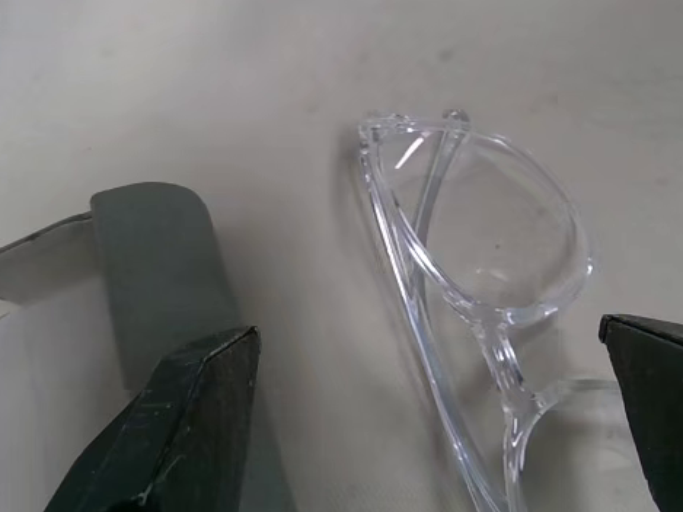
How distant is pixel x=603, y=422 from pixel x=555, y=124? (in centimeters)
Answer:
I'd say 7.1cm.
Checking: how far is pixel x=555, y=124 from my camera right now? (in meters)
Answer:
Around 0.137m.
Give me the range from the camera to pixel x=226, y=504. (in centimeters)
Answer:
It's 7.8cm away.
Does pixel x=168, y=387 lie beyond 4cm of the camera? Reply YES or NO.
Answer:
YES
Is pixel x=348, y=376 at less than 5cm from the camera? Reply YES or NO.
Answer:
NO
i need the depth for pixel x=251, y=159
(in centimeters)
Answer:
About 14.9cm.
